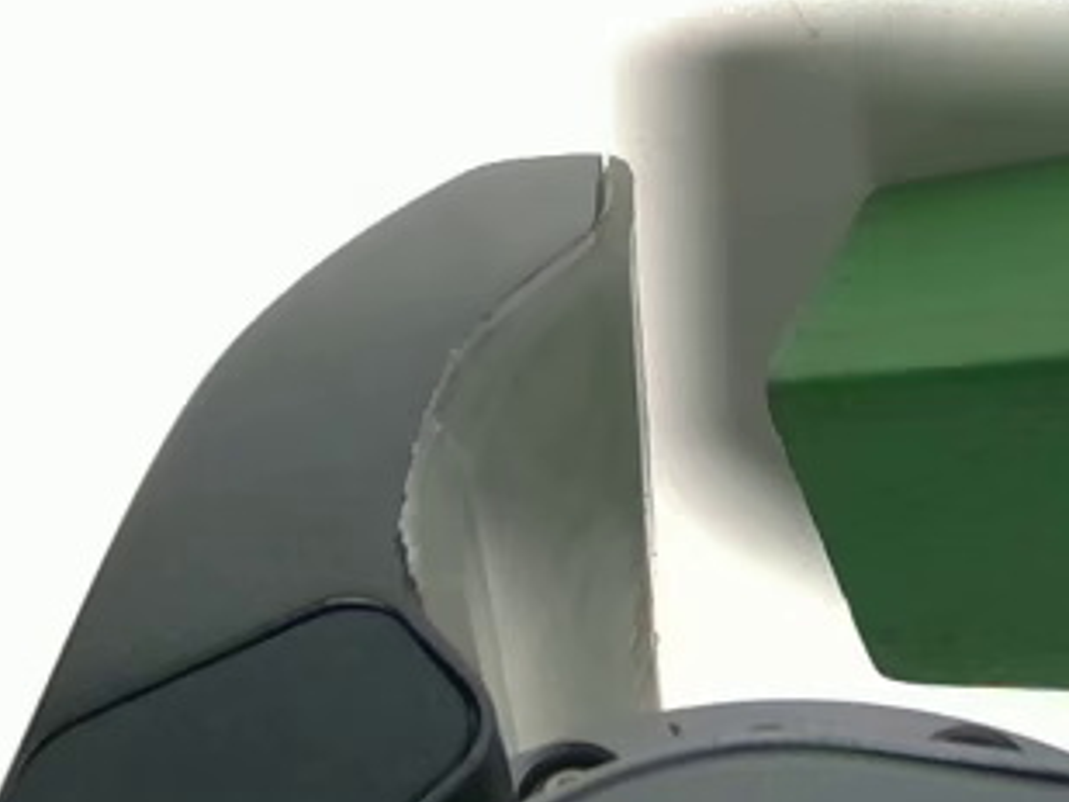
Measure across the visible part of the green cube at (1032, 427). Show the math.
Physical size ≈ 5.4 cm
Edge pixels: (1032, 164), (1032, 686)
Size in pixels = 686 - 164 = 522 px
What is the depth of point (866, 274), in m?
0.142
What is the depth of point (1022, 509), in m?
0.124
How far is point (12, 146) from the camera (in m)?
0.221
